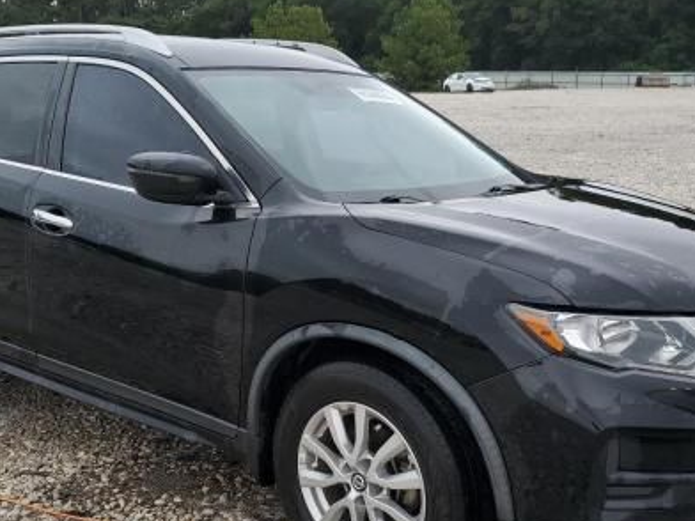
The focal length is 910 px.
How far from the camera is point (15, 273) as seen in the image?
3.80 metres

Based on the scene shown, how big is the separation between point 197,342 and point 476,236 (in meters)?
1.08

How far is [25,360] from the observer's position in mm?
3872

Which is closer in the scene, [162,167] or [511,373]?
[511,373]

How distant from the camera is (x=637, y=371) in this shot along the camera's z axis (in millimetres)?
2429

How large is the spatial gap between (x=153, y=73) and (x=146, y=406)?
50.3 inches

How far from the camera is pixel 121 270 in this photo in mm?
3372

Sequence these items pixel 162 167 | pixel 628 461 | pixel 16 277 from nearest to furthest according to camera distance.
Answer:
pixel 628 461
pixel 162 167
pixel 16 277

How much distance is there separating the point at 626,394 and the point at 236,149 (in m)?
1.59

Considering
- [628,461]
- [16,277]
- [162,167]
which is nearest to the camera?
[628,461]

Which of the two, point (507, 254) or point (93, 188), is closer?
point (507, 254)

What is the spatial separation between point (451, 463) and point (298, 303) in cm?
70

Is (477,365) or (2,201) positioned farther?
(2,201)

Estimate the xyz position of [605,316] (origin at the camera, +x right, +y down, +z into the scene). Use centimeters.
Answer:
(71, 15, 249)

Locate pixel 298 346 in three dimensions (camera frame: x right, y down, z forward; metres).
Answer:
(-0.16, 0.28, 2.92)

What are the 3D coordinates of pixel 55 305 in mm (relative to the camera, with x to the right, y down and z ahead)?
(-1182, 184, 3652)

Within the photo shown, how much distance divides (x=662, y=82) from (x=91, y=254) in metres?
76.1

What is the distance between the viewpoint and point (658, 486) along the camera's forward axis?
244 cm

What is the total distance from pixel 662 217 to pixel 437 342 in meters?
1.19

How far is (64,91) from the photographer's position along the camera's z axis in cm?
384

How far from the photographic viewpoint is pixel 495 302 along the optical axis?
2.54 m

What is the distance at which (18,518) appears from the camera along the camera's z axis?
11.4 feet

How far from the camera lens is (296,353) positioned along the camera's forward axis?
296 cm
